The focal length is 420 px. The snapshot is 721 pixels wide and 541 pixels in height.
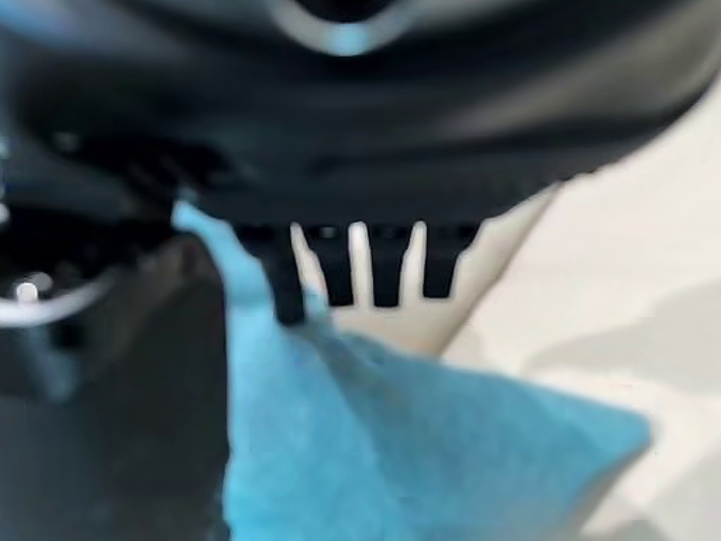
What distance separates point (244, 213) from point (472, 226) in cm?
5.5

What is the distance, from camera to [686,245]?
0.296 metres

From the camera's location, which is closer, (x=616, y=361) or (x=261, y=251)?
(x=261, y=251)

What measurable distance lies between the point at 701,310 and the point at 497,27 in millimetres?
297

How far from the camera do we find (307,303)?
13.9cm

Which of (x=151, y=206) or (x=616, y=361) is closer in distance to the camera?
(x=151, y=206)

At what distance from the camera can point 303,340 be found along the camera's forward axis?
5.38 inches

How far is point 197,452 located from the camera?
0.258 feet

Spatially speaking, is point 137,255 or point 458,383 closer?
point 137,255

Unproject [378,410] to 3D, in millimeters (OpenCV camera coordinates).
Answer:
(6, 46, 134)

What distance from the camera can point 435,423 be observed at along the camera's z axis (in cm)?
14.2

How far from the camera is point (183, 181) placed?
0.065 metres

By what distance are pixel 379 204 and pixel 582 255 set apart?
1.102 feet

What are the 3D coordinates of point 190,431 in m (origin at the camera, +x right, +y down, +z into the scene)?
(-0.030, 0.029, 0.076)

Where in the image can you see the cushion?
(397,506)

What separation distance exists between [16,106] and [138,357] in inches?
1.36

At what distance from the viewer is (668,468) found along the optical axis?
22.0 cm

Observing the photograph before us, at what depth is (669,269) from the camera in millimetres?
291
